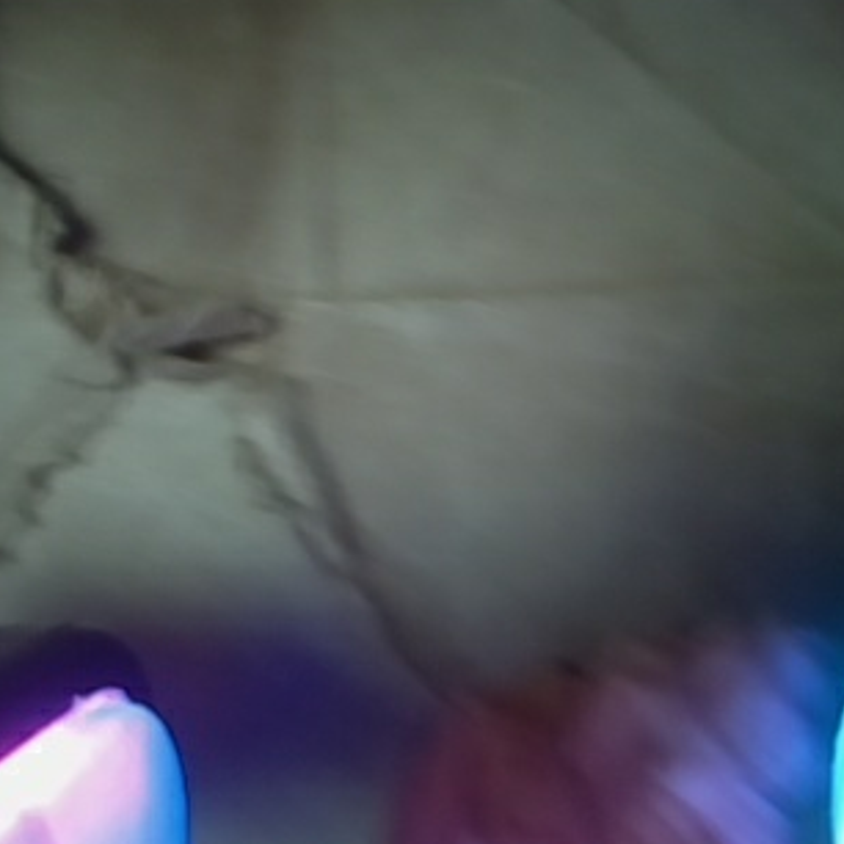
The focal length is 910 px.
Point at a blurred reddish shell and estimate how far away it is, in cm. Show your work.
Position in the image: (597, 839)
Endpoints: (395, 821), (801, 821)
Span in the image = 801 - 395 = 406 px
Real span ≈ 3.8 cm
Depth = focal length · real span / span in the image = 910 · 3.8 / 406 = 8.5 cm
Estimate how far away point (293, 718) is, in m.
0.085
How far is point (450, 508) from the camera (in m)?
0.086
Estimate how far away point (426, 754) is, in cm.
8.4
